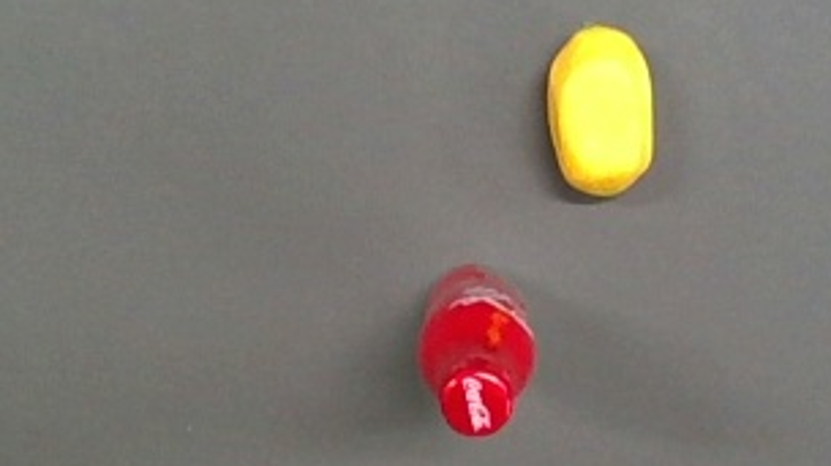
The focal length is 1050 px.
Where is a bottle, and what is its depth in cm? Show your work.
Location: (478, 344)
Edges: (420, 351), (535, 351)
Span in pixels = 535 - 420 = 115 px
Actual span ≈ 4.9 cm
Depth = focal length * actual span / span in pixels = 1050 * 4.9 / 115 = 44.7 cm
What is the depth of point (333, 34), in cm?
53.3
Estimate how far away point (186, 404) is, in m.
0.577
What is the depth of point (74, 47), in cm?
53.0
